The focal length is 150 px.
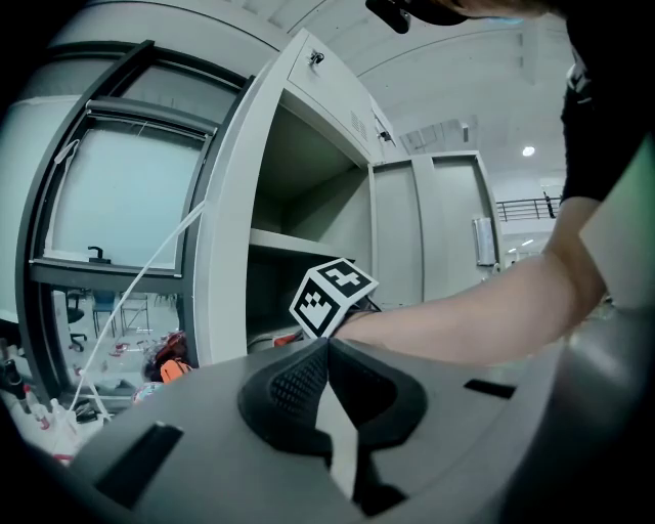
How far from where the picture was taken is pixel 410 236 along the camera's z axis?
28.3 cm

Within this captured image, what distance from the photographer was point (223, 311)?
0.106 m

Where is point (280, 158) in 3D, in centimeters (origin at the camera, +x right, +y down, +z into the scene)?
(-11.1, -25.0, 32.0)

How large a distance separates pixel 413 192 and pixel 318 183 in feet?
0.952

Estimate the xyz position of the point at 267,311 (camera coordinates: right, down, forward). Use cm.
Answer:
(-22.7, 18.8, 55.1)

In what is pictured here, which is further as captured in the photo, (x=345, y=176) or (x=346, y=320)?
(x=345, y=176)

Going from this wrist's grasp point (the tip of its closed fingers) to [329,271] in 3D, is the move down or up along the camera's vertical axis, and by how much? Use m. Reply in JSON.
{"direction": "up", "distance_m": 0.042}

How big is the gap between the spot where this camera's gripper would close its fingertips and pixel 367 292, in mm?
66

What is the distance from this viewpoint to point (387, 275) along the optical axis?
303 mm

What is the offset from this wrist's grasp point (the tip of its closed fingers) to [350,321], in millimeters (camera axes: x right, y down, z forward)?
(18, 13, 54)

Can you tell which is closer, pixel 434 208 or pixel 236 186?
pixel 236 186

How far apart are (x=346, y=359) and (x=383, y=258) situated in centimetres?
25.7

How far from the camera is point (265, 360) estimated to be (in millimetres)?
70

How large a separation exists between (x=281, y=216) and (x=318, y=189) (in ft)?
0.699

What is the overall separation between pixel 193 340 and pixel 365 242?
836 millimetres

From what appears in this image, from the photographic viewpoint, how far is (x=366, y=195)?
1.142 ft

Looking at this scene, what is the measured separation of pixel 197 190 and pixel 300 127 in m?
0.679

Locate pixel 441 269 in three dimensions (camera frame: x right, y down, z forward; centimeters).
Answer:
(20.8, 1.3, 24.5)

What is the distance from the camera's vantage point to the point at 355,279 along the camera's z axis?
0.175m

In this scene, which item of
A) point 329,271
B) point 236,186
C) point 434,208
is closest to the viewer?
point 236,186

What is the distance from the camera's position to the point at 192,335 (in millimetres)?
538

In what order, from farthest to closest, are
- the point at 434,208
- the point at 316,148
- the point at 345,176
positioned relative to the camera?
the point at 345,176
the point at 316,148
the point at 434,208

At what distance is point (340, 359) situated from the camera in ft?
0.299

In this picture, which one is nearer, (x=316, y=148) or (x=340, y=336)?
(x=340, y=336)

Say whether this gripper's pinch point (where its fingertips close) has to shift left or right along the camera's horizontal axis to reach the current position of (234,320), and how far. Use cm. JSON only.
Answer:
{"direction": "left", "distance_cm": 8.4}

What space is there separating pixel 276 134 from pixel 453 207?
37.7cm

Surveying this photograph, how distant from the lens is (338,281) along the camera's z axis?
16.5cm
